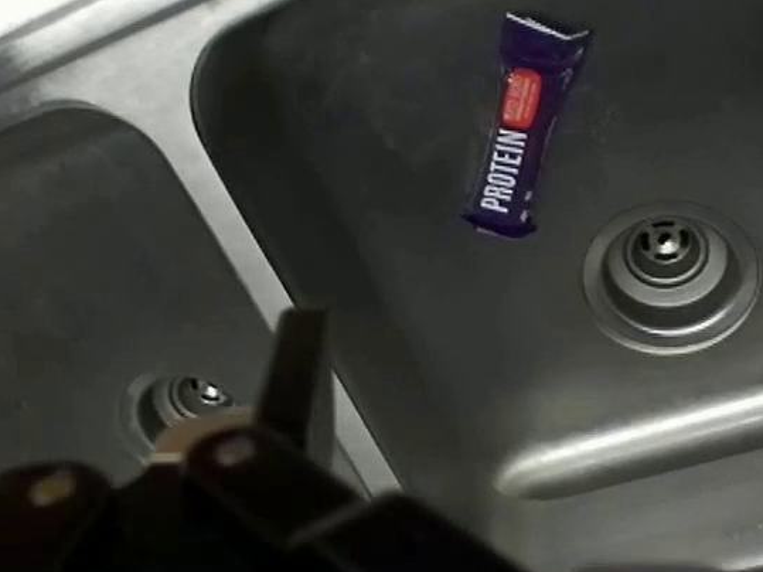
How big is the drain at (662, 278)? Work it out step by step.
Physical size ≈ 10.9 cm
Edge pixels: (583, 278), (758, 278)
Apparent size = 758 - 583 = 175 px
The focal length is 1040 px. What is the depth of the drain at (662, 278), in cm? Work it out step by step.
Depth = focal length · physical size / apparent size = 1040 · 10.9 / 175 = 64.8 cm
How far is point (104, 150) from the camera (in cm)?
68.3
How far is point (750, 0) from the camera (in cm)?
57.7
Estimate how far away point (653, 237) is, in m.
0.655
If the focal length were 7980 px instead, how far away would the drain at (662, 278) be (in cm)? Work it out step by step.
Depth = focal length · physical size / apparent size = 7980 · 10.9 / 175 = 497.0 cm
